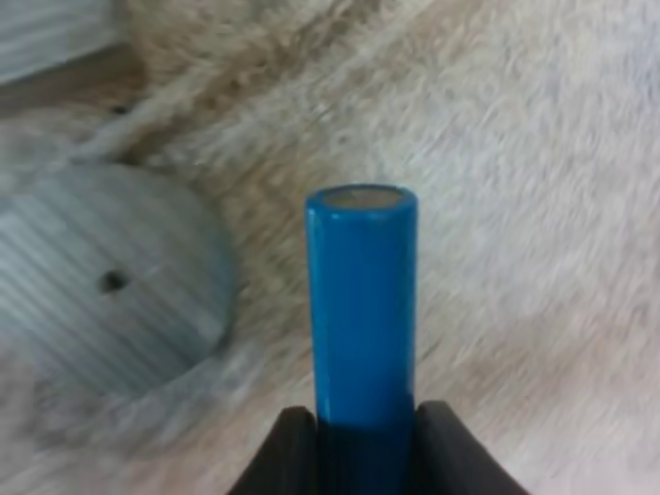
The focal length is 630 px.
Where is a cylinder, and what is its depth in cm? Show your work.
Pixel: (362, 310)
Endpoints: (312, 339), (414, 339)
Size in pixels = 414 - 312 = 102 px
True size ≈ 1.4 cm
Depth = focal length * true size / size in pixels = 630 * 1.4 / 102 = 8.6 cm
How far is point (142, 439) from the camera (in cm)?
16.5
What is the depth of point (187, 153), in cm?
15.5
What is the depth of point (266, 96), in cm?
15.6
